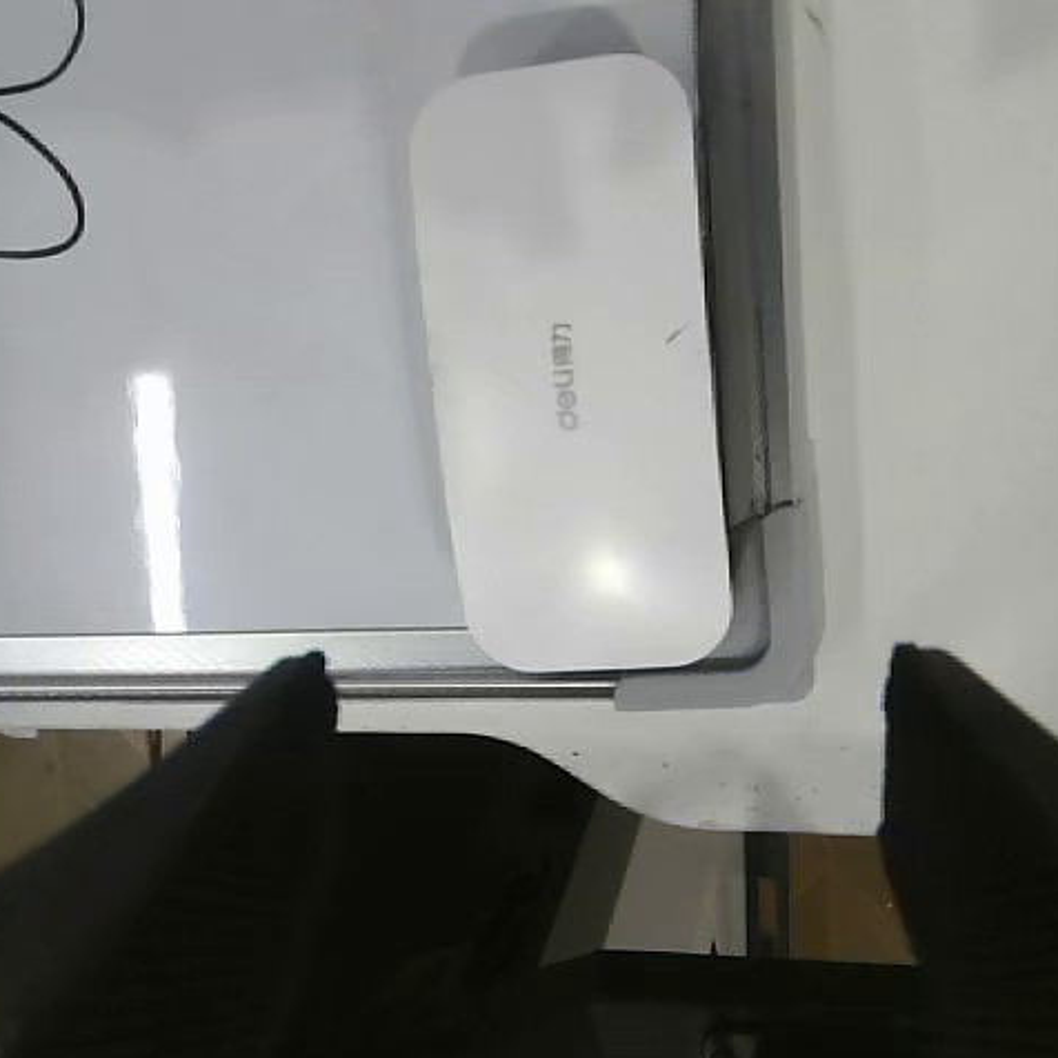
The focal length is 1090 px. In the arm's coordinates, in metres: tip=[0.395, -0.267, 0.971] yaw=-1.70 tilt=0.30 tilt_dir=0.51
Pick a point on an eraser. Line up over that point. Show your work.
Eraser: pixel (567, 367)
Going straight down, the gripper lands at: (695, 505)
Offset right in the image ≈ -0.028 m
Offset up in the image ≈ 0.031 m
Image right, in the arm's axes = (cos(yaw), sin(yaw)) = (cos(-1.70), sin(-1.70)) = (-0.129, -0.992)
Image up, in the arm's axes = (-sin(yaw), cos(yaw)) = (0.992, -0.129)
Move = offset right * image right + offset up * image up = -0.028 * (-0.129, -0.992) + 0.031 * (0.992, -0.129) = (0.034, 0.024) m
New position = tip + move = (0.395, -0.267) + (0.034, 0.024) = (0.429, -0.243) m
Length of the move = sqrt(0.034^2 + 0.024^2) = 0.042 m
Already lined up (within 0.02 m)? 0.042 >= 0.02, so no
